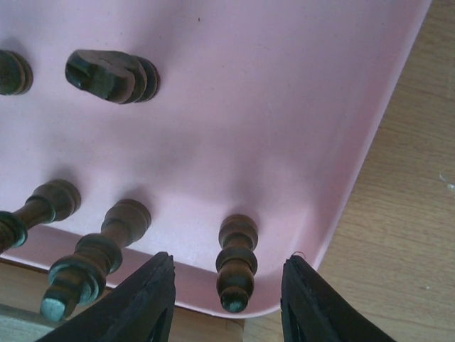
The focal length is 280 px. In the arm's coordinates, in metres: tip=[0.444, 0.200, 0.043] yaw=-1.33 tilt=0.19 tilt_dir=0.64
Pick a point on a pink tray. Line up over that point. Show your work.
Pink tray: at (258, 126)
Going straight down, the gripper lands at: (230, 269)
Gap right in the picture ≈ 0.008 m
Gap up in the picture ≈ 0.046 m
Picture right, in the arm's axes = (cos(yaw), sin(yaw)) = (cos(-1.33), sin(-1.33)) = (0.238, -0.971)
Picture up, in the arm's axes = (-sin(yaw), cos(yaw)) = (0.971, 0.238)
Move = gap right × picture right + gap up × picture up = 0.008 × (0.238, -0.971) + 0.046 × (0.971, 0.238) = (0.047, 0.003) m
New position = tip + move = (0.444, 0.200) + (0.047, 0.003) = (0.491, 0.203) m
Length of the move = √(0.047² + 0.003²) = 0.047 m
Lined up already (within 0.02 m)? 0.047 ≥ 0.02, so no
